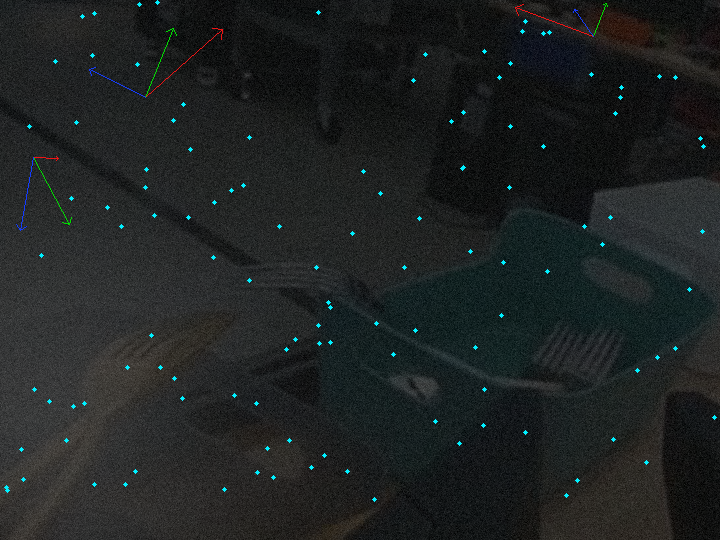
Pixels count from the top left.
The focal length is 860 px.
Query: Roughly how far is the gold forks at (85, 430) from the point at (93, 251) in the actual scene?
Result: 2.30 m
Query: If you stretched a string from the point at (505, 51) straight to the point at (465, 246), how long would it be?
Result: 1.09 m
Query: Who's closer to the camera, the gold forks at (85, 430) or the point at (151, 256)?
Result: The gold forks at (85, 430)
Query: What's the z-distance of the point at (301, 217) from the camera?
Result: 2.97 m
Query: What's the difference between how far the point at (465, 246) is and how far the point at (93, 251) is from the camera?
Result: 0.52 m
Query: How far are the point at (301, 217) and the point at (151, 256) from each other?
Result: 0.61 m
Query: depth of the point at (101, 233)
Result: 2.60 m
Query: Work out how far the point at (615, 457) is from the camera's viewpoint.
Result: 0.43 m
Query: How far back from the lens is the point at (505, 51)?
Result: 3.63 m
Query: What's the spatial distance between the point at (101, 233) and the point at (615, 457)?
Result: 2.33 m
